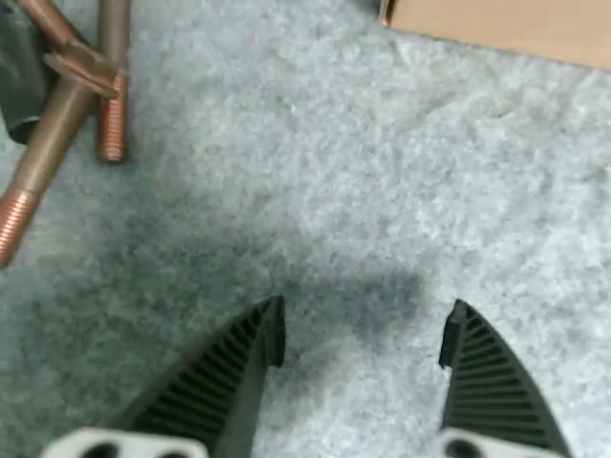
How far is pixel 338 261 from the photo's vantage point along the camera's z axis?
0.430 ft

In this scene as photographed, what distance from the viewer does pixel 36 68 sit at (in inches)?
5.09

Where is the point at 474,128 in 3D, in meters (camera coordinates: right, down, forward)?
(0.050, -0.032, 0.137)

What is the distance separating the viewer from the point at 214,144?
0.451ft

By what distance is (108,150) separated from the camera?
0.428 feet

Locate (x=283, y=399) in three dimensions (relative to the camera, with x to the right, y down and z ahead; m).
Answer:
(-0.010, 0.050, 0.126)

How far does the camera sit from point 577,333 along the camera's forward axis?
0.13m

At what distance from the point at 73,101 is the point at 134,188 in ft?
0.10

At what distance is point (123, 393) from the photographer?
12.6 centimetres

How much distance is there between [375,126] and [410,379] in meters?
0.08

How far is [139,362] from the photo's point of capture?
127 mm

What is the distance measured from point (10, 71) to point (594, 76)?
183 millimetres

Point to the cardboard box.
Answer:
[496, 24]

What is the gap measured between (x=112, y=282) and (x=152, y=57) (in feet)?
0.24

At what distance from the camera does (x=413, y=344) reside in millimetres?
128
